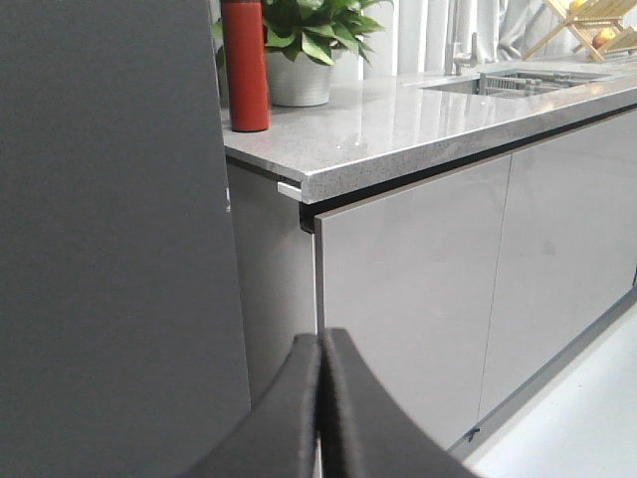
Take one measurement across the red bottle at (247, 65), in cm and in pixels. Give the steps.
Real span ~ 6.6 cm
Edge pixels: (227, 67), (265, 64)
Apparent span = sqrt((265 - 227)**2 + (67 - 64)**2) = 38 px
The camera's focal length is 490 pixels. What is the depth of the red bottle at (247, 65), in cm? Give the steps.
Distance = focal length * real span / apparent span = 490 * 6.6 / 38 = 85.1 cm
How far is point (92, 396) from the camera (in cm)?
49.9
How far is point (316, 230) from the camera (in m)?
0.707
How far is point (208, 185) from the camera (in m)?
0.519
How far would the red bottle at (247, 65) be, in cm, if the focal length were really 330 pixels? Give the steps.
Distance = focal length * real span / apparent span = 330 * 6.6 / 38 = 57.3 cm
